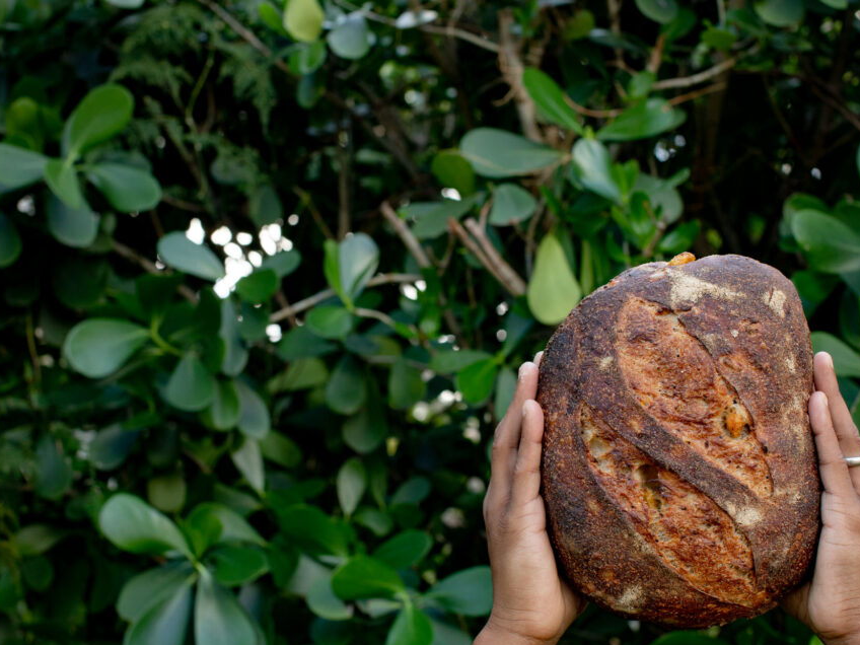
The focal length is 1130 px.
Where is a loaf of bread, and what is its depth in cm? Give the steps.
Location: (681, 440)
Edge pixels: (677, 624), (687, 254)
Size in pixels = sqrt((687 - 677)^2 + (624 - 254)^2) = 370 px
Real size ≈ 24.5 cm
Distance = focal length * real size / size in pixels = 1130 * 24.5 / 370 = 74.8 cm
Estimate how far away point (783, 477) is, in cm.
74.0
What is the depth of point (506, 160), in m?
1.103
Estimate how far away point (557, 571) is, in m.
0.790
